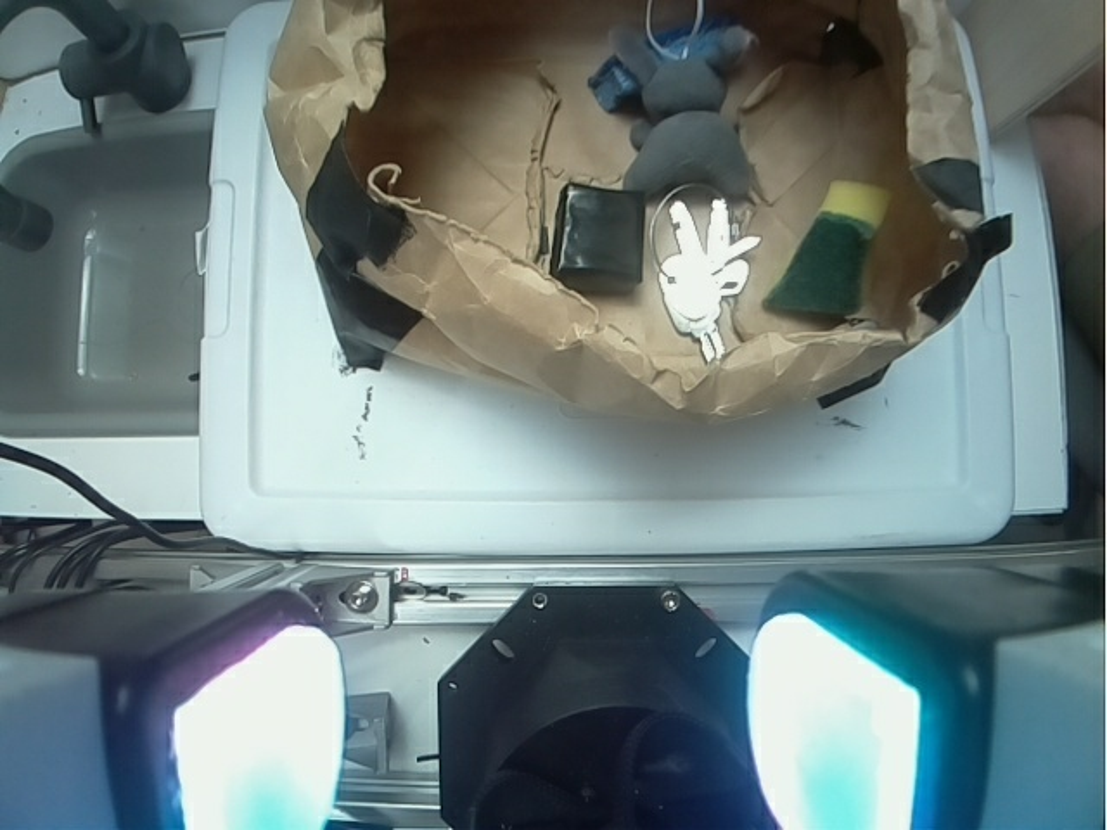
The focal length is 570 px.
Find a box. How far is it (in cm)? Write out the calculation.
Position in the image: (599, 234)
Endpoints: (593, 293), (605, 188)
Size in the image = √((605 − 593)² + (293 − 188)²) = 106 px
True size ≈ 4.9 cm
Depth = focal length × true size / size in the image = 570 × 4.9 / 106 = 26.3 cm
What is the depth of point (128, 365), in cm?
31.7
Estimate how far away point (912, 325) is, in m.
0.166
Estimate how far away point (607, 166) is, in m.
0.295
